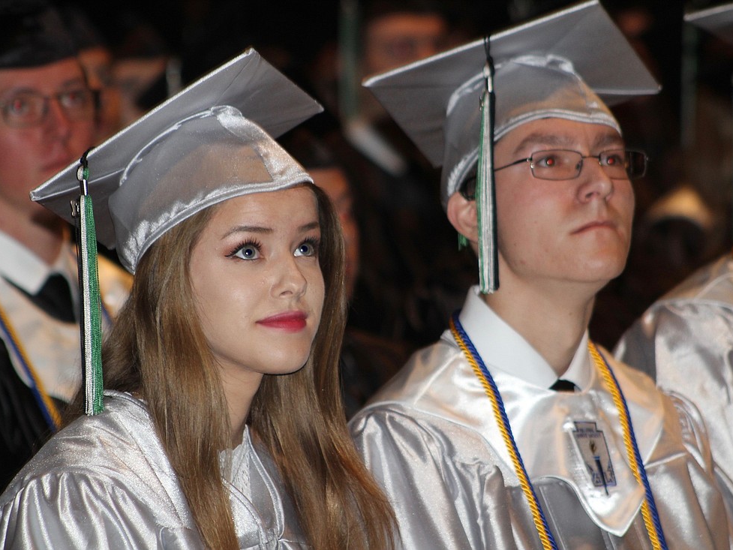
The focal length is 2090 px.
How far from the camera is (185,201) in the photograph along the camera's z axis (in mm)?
4091

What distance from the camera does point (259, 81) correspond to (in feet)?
14.4

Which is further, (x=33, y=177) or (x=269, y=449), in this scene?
(x=33, y=177)

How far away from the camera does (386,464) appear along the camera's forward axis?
4.65 m

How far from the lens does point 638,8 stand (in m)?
11.5

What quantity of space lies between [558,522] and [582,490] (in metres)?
0.09

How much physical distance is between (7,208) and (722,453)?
7.63 feet

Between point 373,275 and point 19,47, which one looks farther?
point 373,275

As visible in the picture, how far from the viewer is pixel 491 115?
4850mm

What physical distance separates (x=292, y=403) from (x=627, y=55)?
4.41 ft

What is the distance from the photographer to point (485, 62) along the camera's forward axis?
5.16 metres

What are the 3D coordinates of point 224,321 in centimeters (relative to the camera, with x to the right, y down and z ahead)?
(-28, 9, 409)

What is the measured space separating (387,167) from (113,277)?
14.0ft

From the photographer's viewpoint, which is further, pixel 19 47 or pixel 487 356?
pixel 19 47

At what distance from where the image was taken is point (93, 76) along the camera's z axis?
725cm

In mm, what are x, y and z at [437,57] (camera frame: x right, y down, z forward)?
(168, -518, 4974)

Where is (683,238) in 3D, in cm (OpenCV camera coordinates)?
(162, -19, 1068)

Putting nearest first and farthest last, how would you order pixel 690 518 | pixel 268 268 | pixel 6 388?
1. pixel 268 268
2. pixel 690 518
3. pixel 6 388

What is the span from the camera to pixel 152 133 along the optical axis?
426 cm

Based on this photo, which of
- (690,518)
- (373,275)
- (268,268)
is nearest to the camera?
(268,268)

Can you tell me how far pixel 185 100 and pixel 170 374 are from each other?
557 millimetres

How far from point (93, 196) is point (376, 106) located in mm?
7070

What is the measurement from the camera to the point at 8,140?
20.4 feet
